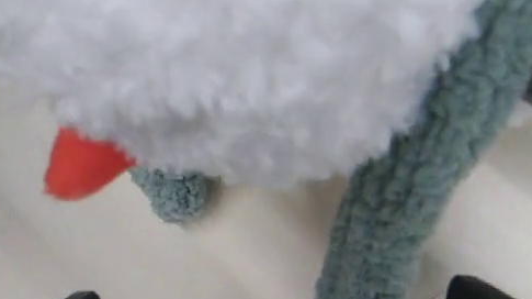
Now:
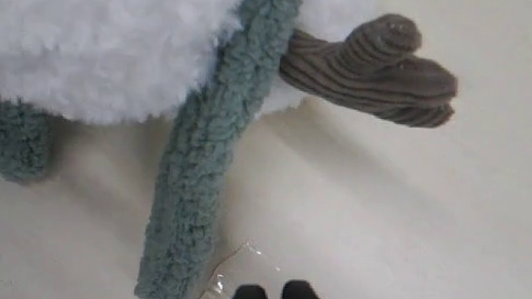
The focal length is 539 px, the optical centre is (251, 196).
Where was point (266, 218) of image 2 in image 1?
[465, 268]
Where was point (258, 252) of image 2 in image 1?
out of view
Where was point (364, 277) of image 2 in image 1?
out of view
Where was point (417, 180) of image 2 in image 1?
out of view
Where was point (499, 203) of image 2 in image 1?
out of view
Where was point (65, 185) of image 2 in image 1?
[225, 224]
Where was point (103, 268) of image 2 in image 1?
out of view
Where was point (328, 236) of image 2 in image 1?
out of view
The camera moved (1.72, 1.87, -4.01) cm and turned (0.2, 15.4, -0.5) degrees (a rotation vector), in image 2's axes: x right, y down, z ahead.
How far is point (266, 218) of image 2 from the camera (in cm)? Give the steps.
In image 1: (465, 268)
Lens distortion: small
With the camera's turn undone = (465, 268) rotated by (-0.2, -15.4, 0.5) degrees = (310, 266)
Parallax in y = 266 - 218 = 48 px
Pixels from centre = 266 - 196 = 70 px
Depth = (focal length * move down - pixels from centre * move ahead) / parallax = (539 * 1.87 - 70 * (-4.01)) / 48 = (1007.93 - (-280.7)) / 48 = 1288.63 / 48 = 26.8 cm
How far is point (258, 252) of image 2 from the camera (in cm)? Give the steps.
In image 1: out of view, so can't triangulate
Depth by eye: about 26.8 cm
